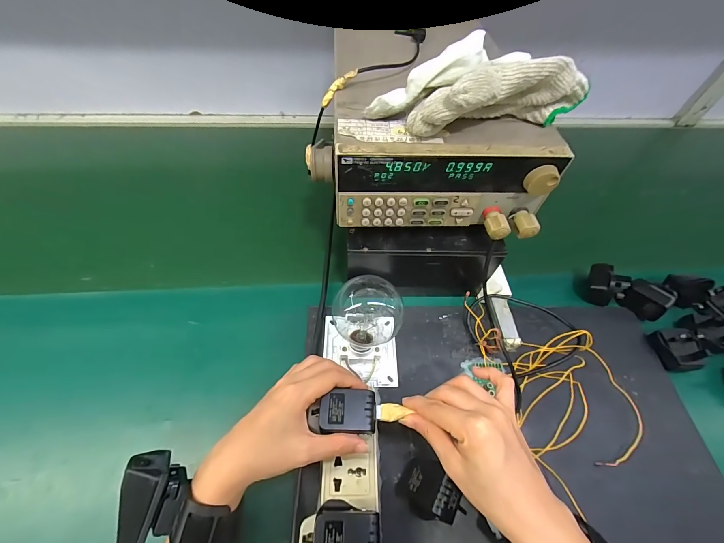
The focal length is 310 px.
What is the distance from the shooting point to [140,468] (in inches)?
9.10

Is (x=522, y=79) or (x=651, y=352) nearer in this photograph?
(x=522, y=79)

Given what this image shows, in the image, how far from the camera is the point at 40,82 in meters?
1.354

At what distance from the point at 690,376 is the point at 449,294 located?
1.096ft

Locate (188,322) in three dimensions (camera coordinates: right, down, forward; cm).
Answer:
(-21.7, 6.4, 39.4)

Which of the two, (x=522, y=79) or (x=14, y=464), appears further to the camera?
(x=14, y=464)

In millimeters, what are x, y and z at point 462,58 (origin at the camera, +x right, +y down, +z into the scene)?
(88, -187, 276)

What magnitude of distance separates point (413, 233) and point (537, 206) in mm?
130

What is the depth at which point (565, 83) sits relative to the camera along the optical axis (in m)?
0.274

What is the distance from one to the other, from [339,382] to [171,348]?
232mm

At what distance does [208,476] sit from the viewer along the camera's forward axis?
0.788 feet

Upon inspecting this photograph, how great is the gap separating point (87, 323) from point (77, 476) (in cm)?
16.4

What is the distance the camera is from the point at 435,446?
25.2 cm

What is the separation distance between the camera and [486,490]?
0.214 metres

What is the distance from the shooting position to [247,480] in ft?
0.781

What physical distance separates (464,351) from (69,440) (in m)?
0.442

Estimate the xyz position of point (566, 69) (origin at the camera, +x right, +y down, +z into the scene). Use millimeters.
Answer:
(174, -172, 269)

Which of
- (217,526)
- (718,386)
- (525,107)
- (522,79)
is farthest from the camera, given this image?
(718,386)

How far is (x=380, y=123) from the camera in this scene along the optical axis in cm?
29.5

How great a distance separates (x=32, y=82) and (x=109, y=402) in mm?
1753

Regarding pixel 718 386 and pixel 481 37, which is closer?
pixel 481 37

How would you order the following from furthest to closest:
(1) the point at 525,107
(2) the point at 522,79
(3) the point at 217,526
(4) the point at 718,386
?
(4) the point at 718,386, (1) the point at 525,107, (2) the point at 522,79, (3) the point at 217,526

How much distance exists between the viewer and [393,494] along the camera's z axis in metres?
0.311
